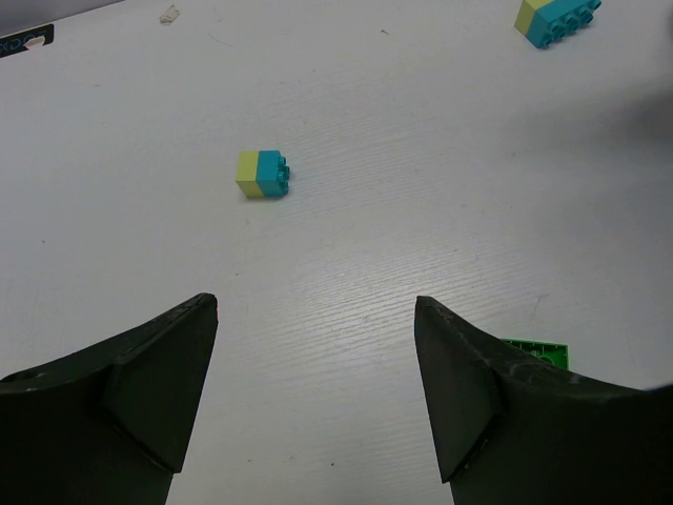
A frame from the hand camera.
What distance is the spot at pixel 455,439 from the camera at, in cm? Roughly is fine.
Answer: 10 cm
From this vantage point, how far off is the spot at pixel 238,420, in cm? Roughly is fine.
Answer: 34 cm
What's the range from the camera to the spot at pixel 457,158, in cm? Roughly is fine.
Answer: 39 cm
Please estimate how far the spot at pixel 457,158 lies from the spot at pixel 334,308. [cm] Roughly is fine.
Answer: 18 cm
